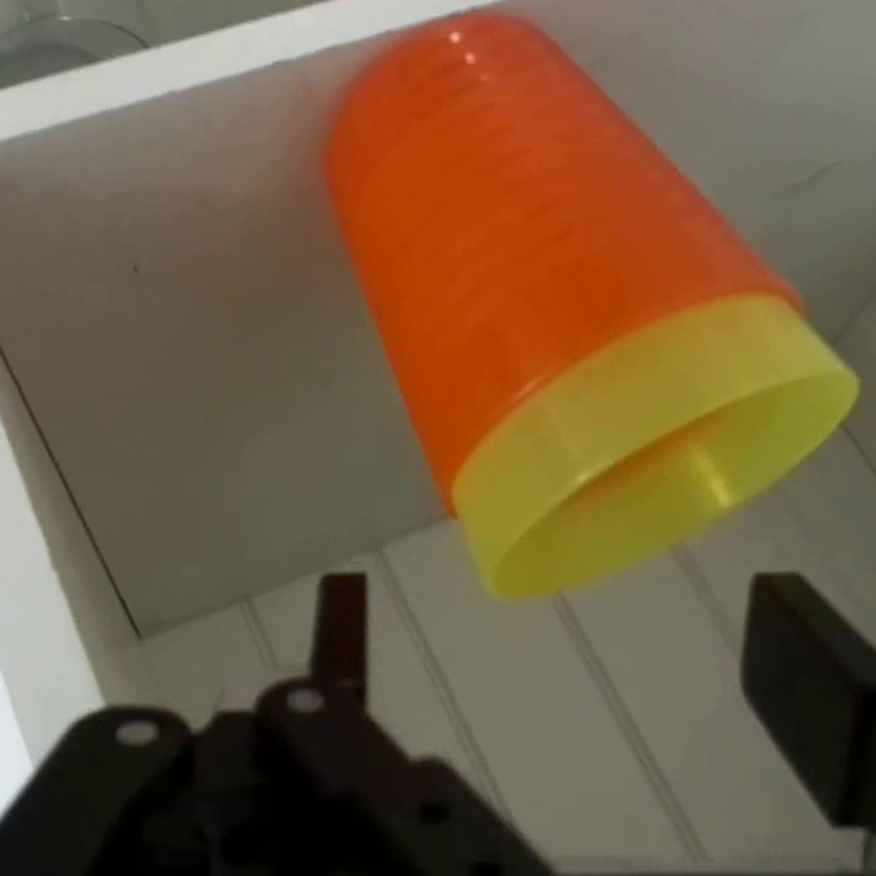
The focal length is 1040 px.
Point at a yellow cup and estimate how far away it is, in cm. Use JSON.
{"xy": [591, 456], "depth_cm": 16.6}
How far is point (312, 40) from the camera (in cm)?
20.4
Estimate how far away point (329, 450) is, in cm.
36.1
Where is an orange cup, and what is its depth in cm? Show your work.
Position in the image: (541, 235)
Edge pixels: (403, 399), (690, 183)
Size in pixels = √((690 − 403)² + (399 − 183)²) = 359 px
Physical size ≈ 6.5 cm
Depth = focal length × physical size ÷ size in pixels = 1040 × 6.5 ÷ 359 = 18.8 cm
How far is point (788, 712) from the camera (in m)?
0.15
